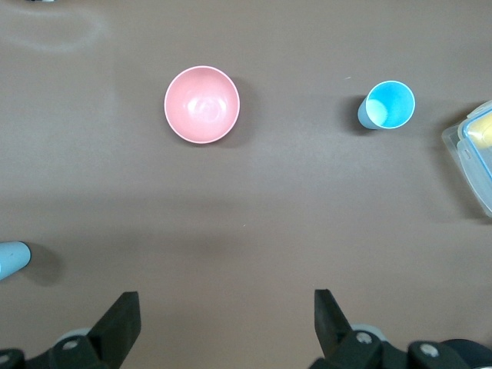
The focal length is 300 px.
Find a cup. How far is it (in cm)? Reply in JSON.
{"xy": [387, 108], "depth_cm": 53.5}
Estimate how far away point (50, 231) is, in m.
0.61
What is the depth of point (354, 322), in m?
0.57
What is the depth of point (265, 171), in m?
0.56
